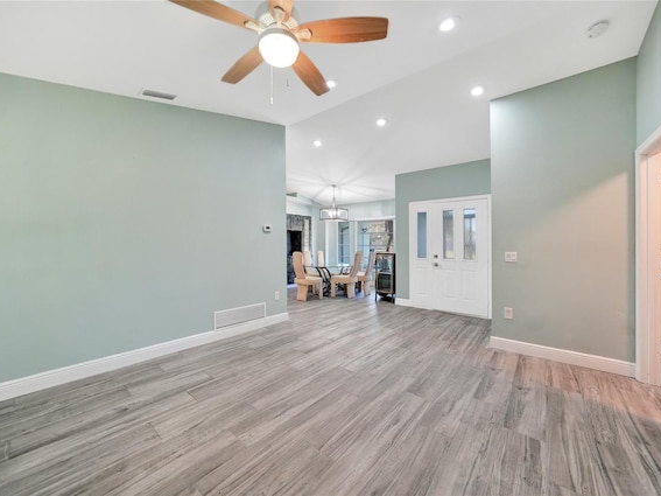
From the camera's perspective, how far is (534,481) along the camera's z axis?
1430 mm

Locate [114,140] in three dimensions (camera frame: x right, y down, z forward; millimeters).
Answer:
(-2284, -1135, 2811)

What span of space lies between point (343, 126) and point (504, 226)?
8.60 feet

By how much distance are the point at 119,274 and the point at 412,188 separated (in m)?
5.02

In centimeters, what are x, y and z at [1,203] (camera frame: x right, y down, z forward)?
(-286, -38, 230)

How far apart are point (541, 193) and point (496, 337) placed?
174 cm

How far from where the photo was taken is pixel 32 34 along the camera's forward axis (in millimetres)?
2018

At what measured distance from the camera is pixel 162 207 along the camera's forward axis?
311 cm

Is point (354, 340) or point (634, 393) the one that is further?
point (354, 340)

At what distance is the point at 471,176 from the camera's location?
4839 mm

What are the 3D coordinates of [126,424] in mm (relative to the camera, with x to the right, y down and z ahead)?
(-1478, 1275, 1922)

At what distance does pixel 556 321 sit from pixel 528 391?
3.34 feet

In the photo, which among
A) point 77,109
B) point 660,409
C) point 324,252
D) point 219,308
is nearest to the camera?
point 660,409

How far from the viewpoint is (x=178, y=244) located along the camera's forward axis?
10.6 ft

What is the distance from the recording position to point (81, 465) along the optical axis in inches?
62.0

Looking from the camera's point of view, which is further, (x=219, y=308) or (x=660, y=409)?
(x=219, y=308)

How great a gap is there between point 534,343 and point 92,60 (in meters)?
5.16

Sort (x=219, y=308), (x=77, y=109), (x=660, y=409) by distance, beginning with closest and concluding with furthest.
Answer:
(x=660, y=409), (x=77, y=109), (x=219, y=308)

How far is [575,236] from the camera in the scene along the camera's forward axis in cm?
278

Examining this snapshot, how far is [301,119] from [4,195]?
10.5ft

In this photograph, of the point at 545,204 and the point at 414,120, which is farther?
the point at 414,120

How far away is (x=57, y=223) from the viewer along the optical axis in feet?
8.31

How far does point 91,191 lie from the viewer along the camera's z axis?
2.69 meters
